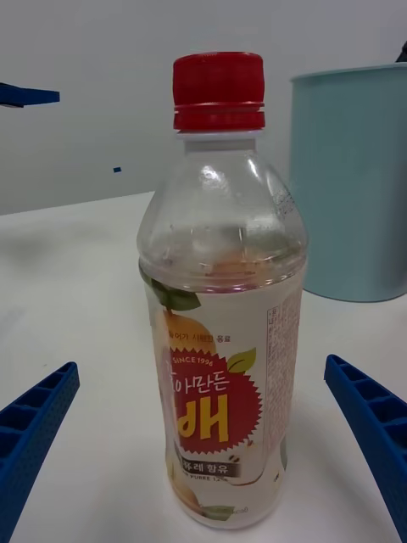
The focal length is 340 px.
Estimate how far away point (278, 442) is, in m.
0.159
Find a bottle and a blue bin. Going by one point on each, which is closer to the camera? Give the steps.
Bottle: pixel (222, 296), depth ≈ 11.0 cm
Blue bin: pixel (352, 182), depth ≈ 30.9 cm
Comparison: 11.0 < 30.9
Closer: bottle
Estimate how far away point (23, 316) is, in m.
0.365
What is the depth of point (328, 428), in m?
0.219
